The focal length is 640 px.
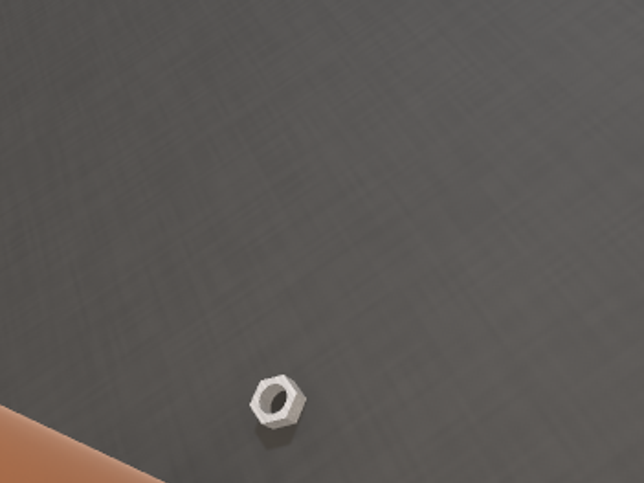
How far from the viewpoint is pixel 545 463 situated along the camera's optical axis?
0.152m

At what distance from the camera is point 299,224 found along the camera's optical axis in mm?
222

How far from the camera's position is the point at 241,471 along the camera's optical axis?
0.187 meters

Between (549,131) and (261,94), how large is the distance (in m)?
0.118

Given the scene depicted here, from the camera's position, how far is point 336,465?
0.176 metres

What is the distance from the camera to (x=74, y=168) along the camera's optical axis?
0.286 meters

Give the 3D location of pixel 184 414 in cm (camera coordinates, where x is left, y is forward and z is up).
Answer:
(4.1, 20.4, -5.3)

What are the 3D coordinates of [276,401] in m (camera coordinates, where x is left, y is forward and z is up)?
(0.013, 0.193, -0.047)

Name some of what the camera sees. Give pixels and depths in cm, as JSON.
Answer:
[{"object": "nut", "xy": [266, 397], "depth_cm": 19.1}]

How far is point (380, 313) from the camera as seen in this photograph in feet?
0.631

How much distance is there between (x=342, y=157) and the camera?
0.750 feet

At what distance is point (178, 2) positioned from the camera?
0.316 meters
